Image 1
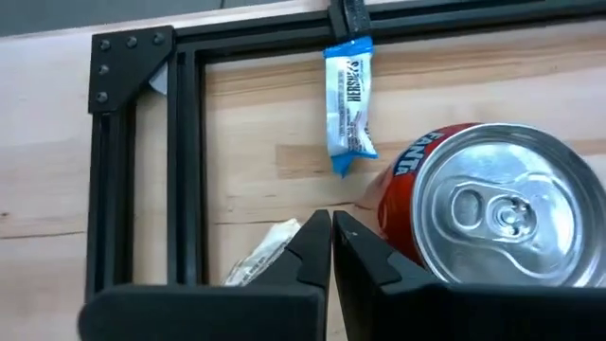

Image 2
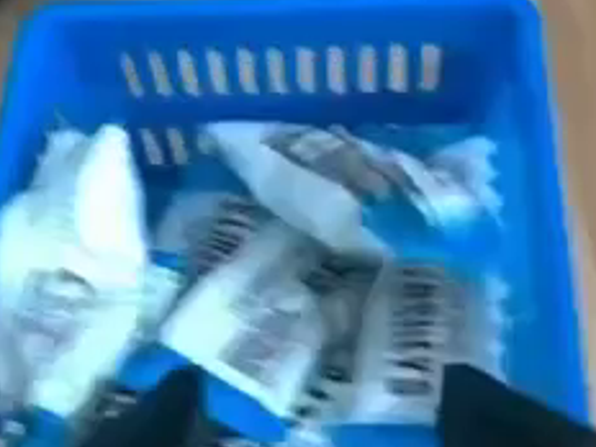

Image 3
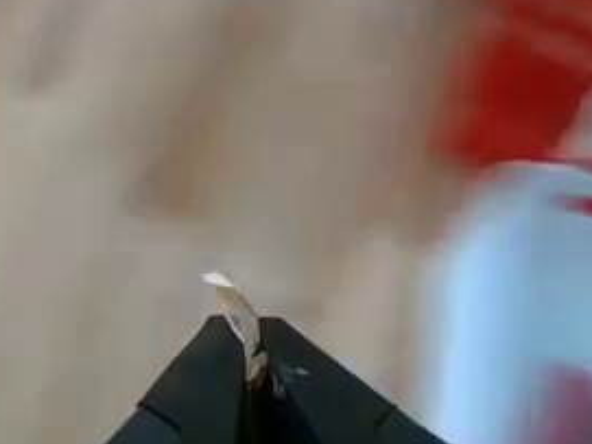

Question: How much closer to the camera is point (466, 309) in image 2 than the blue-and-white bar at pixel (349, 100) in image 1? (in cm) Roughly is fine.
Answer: 3

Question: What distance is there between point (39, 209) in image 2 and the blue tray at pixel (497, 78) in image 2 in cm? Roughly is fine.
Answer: 10

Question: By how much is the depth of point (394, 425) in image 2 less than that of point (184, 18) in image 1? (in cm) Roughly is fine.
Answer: 8

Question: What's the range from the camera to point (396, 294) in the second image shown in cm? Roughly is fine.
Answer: 17

